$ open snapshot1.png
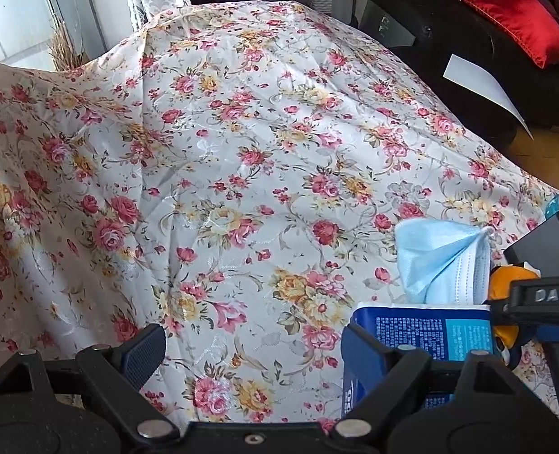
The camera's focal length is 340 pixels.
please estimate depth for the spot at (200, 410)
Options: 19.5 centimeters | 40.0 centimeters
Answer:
19.5 centimeters
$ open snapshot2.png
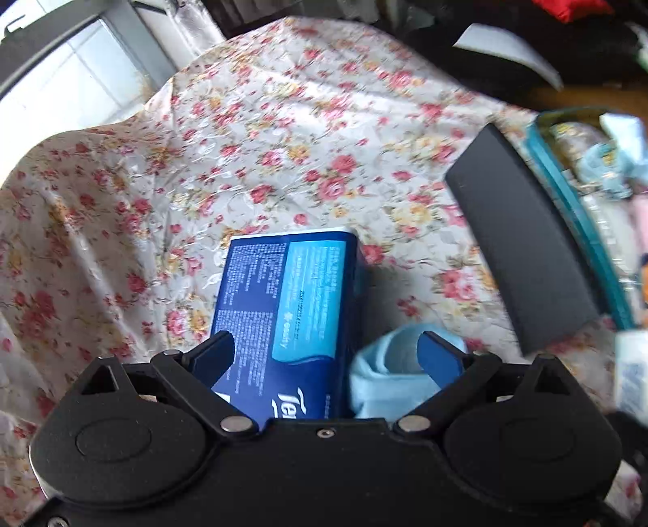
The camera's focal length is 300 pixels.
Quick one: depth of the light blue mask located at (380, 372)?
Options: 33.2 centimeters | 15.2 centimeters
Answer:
15.2 centimeters
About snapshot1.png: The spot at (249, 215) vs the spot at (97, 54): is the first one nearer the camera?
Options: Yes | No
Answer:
Yes
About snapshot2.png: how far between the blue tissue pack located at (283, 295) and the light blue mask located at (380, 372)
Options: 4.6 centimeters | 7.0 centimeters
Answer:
7.0 centimeters
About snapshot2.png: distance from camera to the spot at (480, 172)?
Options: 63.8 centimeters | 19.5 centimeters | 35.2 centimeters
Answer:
19.5 centimeters
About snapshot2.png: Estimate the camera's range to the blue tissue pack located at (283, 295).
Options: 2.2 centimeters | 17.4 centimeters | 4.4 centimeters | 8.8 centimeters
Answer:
17.4 centimeters
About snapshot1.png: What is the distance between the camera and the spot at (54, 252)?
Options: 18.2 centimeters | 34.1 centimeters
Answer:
18.2 centimeters
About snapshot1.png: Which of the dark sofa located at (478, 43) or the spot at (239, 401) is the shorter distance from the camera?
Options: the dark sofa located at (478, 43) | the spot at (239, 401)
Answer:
the spot at (239, 401)
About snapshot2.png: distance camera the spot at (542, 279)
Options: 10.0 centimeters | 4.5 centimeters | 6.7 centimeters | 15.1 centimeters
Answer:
15.1 centimeters
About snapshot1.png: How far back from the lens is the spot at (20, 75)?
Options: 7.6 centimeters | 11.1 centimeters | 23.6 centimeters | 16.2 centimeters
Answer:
23.6 centimeters
